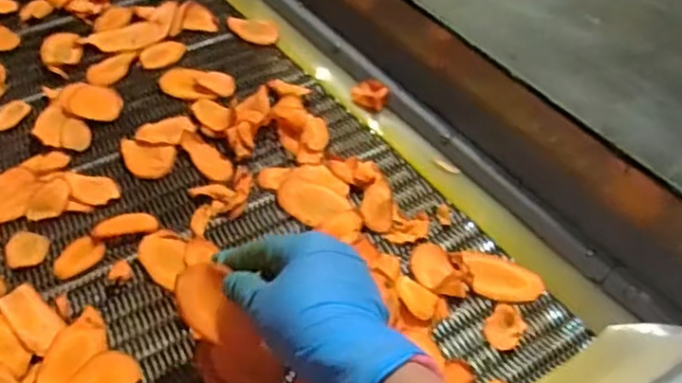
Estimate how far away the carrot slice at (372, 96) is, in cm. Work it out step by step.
Opposite edges: (350, 93), (389, 93)
True size ~ 3.6 cm
Size in pixels = 389 - 350 = 39 px
Focal length ~ 710 px
Depth = focal length * true size / size in pixels = 710 * 3.6 / 39 = 65.5 cm
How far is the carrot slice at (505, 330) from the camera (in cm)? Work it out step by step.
Opposite edges: (517, 307), (489, 343)
True size ~ 3.3 cm
Size in pixels = sqrt((517 - 489)**2 + (343 - 307)**2) = 46 px
Depth = focal length * true size / size in pixels = 710 * 3.3 / 46 = 50.9 cm
